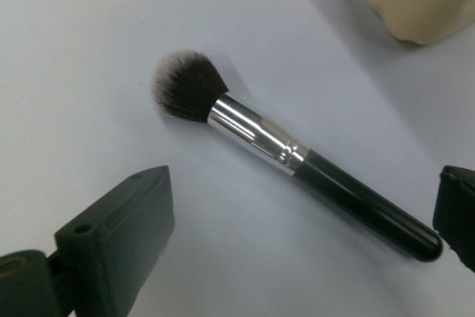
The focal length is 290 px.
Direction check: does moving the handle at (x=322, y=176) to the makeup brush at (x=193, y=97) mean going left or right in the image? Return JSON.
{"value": "left"}
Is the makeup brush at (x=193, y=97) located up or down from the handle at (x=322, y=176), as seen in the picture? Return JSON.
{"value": "up"}
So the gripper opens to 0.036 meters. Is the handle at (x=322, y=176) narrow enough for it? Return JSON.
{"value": true}
